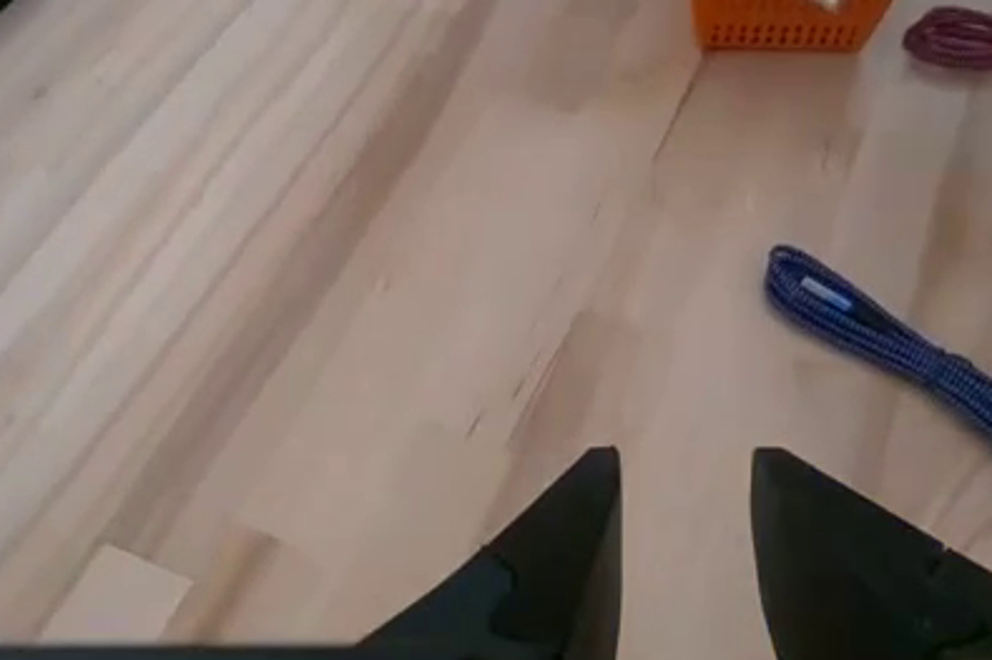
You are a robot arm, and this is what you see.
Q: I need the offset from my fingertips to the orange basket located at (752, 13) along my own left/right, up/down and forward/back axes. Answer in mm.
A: right: 56 millimetres / up: 75 millimetres / forward: 341 millimetres
